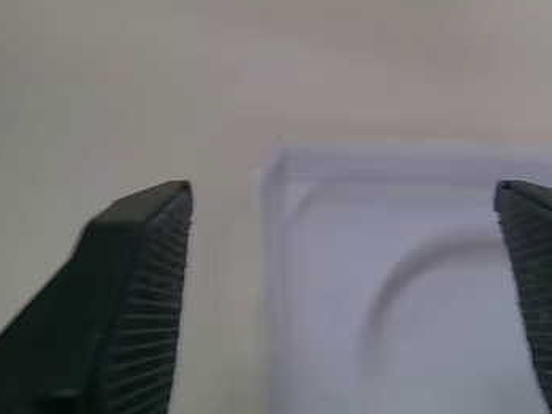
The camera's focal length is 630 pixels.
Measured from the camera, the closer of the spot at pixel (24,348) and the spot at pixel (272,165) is the spot at pixel (24,348).
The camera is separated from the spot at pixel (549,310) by 82 millimeters.
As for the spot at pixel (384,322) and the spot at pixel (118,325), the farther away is the spot at pixel (384,322).
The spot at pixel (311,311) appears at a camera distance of 127 millimeters.
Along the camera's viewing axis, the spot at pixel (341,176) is 147 millimeters out.
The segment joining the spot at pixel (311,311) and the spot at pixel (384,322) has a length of 15 millimeters.
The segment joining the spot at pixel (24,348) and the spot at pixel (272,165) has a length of 88 millimeters.
